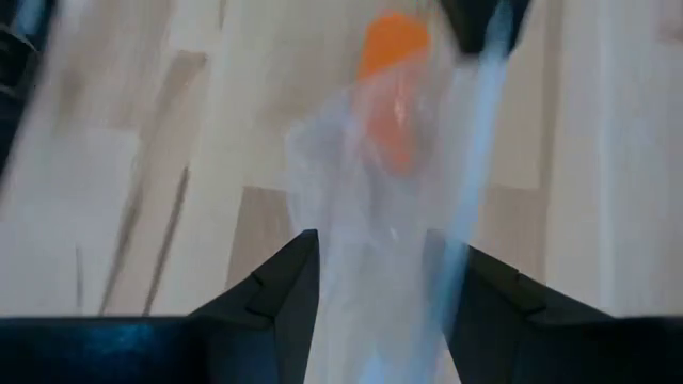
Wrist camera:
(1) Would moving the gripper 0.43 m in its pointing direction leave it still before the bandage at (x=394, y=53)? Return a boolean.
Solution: false
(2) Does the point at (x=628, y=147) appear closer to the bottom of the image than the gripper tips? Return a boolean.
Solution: false
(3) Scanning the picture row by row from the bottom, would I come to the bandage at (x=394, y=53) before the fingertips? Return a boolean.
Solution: false
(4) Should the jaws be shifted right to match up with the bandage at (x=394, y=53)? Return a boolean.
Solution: true
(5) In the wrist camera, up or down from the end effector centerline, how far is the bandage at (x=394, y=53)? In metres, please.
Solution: 0.061 m up
